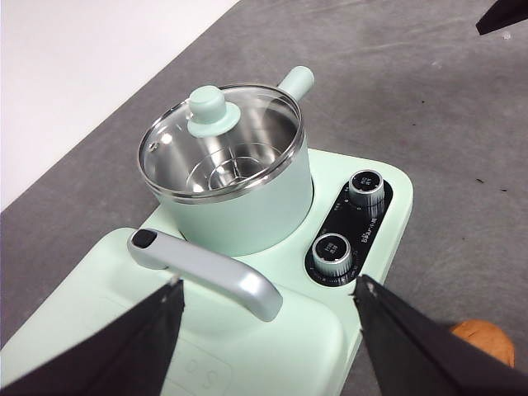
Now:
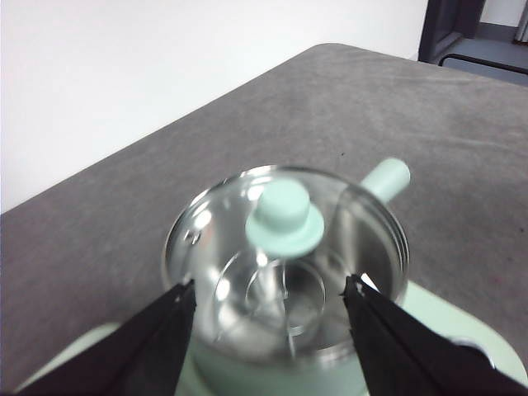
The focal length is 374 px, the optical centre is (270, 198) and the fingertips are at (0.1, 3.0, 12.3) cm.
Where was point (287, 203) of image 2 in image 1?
[207, 100]
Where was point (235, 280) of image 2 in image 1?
[204, 184]
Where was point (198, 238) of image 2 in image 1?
[159, 145]
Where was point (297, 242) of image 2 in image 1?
[223, 126]
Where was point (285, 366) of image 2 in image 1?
[232, 193]
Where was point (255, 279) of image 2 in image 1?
[214, 174]
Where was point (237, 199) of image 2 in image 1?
[185, 122]
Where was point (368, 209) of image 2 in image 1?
[275, 100]
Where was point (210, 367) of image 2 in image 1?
[192, 220]
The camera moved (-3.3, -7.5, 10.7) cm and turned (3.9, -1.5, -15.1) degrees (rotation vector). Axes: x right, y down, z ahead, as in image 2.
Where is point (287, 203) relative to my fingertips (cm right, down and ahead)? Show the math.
Same point in image 1: (207, 100)
Lens distortion: small
Corrected for the turn = (207, 100) rotated by (-3.9, 1.5, 15.1) degrees = (242, 115)
Shift in y = 115 − 203 = -88 px
Pixels from centre = 115 − 198 = -83 px
Depth = (focal length × move down − pixels from centre × move ahead) / shift = (374 × (-7.5) − (-83) × 10.7) / (-88) = (-2805 − (-888.1)) / (-88) = -1916.9 / (-88) = 21.8 cm
Right of the camera = (x − centre x) × depth / focal length = (287 − 270) × 21.8 / 374 = 1.0 cm
Down from the camera = (y − centre y) × depth / focal length = (203 − 198) × 21.8 / 374 = 0.3 cm
From the fingertips = (right, down, depth) − fingertips = (1.0, 0.3, 21.8) − (0.1, 3.0, 12.3) = (0.9, -2.7, 9.5) cm
Would the fingertips close on that exact spot? no
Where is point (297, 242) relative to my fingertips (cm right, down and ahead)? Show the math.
Same point in image 1: (223, 126)
Lens distortion: small
Corrected for the turn = (223, 126) rotated by (-3.9, 1.5, 15.1) degrees = (250, 144)
Shift in y = 144 − 242 = -98 px
Pixels from centre = 144 − 198 = -54 px
Depth = (focal length × move down − pixels from centre × move ahead) / shift = (374 × (-7.5) − (-54) × 10.7) / (-98) = (-2805 − (-577.8)) / (-98) = -2227.2 / (-98) = 22.7 cm
Right of the camera = (x − centre x) × depth / focal length = (297 − 270) × 22.7 / 374 = 1.6 cm
Down from the camera = (y − centre y) × depth / focal length = (242 − 198) × 22.7 / 374 = 2.7 cm
From the fingertips = (right, down, depth) − fingertips = (1.6, 2.7, 22.7) − (0.1, 3.0, 12.3) = (1.5, -0.3, 10.4) cm
Would the fingertips close on that exact spot? no
